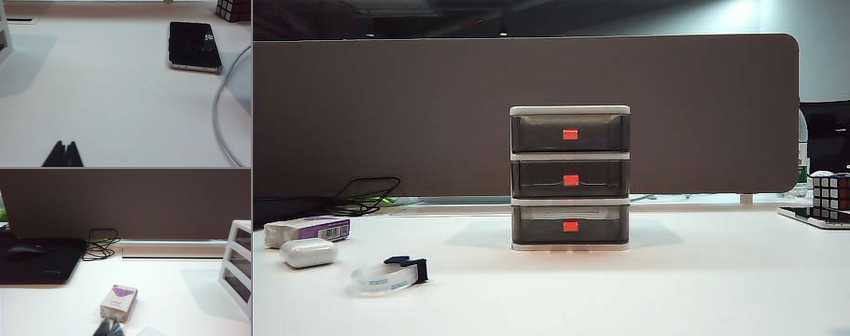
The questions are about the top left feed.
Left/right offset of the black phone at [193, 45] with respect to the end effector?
right: 17.9 cm
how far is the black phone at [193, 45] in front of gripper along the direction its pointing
32.9 cm
